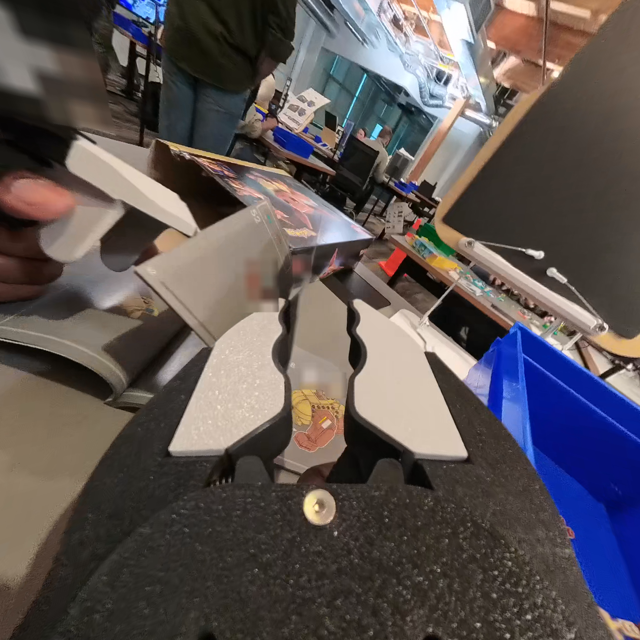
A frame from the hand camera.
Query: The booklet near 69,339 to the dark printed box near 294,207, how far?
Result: roughly 34.2 cm
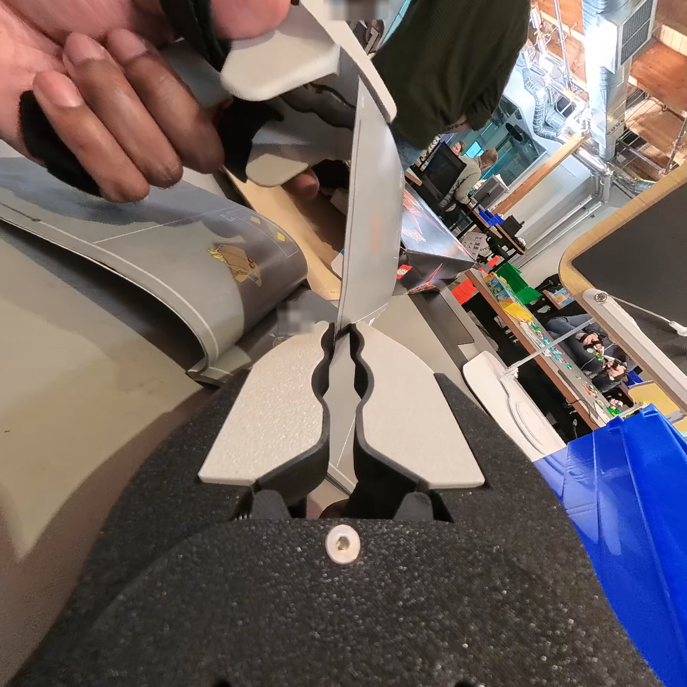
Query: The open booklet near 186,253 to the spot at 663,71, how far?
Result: roughly 612.9 cm
